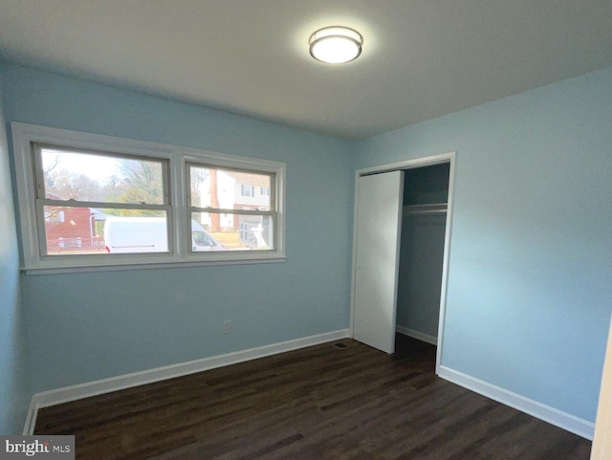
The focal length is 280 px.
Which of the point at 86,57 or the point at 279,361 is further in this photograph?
the point at 279,361

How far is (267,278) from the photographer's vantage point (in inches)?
123

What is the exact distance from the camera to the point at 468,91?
224 cm

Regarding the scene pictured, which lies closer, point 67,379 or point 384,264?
point 67,379

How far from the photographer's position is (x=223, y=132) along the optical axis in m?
2.79

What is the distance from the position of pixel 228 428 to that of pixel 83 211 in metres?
2.01

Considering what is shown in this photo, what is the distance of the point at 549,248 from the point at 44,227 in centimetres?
382

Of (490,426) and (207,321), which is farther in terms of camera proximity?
(207,321)

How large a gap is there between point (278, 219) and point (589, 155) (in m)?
2.61

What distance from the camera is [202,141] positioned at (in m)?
2.69

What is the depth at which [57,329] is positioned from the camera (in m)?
2.18

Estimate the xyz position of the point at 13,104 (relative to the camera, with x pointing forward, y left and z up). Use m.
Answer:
(1.99, 2.04, 0.88)

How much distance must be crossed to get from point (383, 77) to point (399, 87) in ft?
0.68

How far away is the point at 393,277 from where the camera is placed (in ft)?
10.6

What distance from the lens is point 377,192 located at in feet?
11.1

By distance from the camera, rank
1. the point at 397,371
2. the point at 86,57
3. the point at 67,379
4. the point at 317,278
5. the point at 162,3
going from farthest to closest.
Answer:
the point at 317,278 > the point at 397,371 > the point at 67,379 > the point at 86,57 > the point at 162,3

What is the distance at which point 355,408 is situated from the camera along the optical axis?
89.0 inches

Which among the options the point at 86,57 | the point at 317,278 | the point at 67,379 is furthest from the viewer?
the point at 317,278

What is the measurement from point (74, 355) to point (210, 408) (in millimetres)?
1161

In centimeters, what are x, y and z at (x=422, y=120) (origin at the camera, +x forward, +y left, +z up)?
(291, -119, 112)

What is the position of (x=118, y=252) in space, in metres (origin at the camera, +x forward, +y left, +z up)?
(2.42, 1.60, -0.20)

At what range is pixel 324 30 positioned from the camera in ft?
5.19

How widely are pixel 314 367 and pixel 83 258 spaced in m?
2.30
